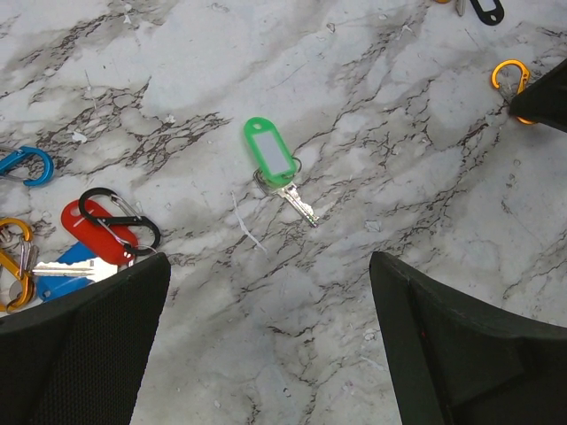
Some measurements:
### Estimate the real-world distance between the green key tag @ column 268, row 152 and the black carabiner @ column 120, row 220.
Straight line: 9.7 cm.

### Report the depth value at the black carabiner @ column 120, row 220.
I'd estimate 19.9 cm.

### Distance from camera to the green key tag @ column 268, row 152: does it exceed 10 cm? True or false?
True

### Compute the depth of the spot at column 504, row 123 in camera coordinates.
Maybe 25.4 cm.

### So how far is the red tag @ column 93, row 226 from the spot at column 19, row 244?
About 4.5 cm apart.

### Measured from the camera, is the spot at column 273, row 64 farther than the red tag @ column 93, row 226? True or false?
True

